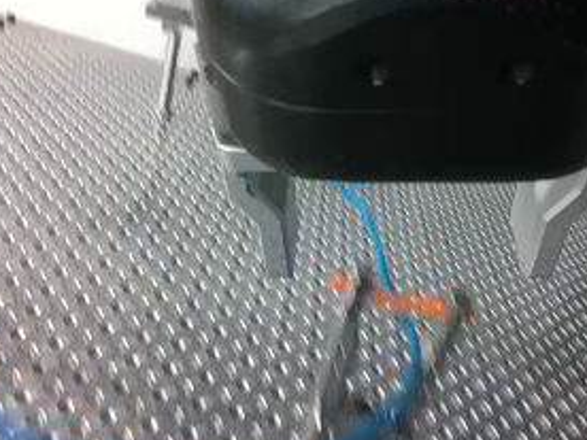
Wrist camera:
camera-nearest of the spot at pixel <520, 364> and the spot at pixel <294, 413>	the spot at pixel <294, 413>
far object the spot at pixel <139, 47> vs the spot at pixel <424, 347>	the spot at pixel <139, 47>
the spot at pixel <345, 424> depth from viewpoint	0.355 meters
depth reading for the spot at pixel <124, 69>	0.741 meters
